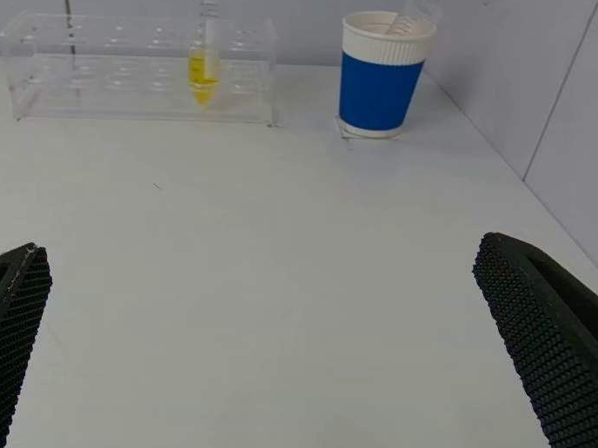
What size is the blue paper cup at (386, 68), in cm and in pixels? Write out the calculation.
Real size ≈ 11.1 cm
Opposite edges: (383, 137), (390, 12)
Apparent size = √((390 − 383)² + (137 − 12)²) = 125 px
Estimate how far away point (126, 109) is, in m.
0.527
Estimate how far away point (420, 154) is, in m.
0.486
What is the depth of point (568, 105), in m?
0.400
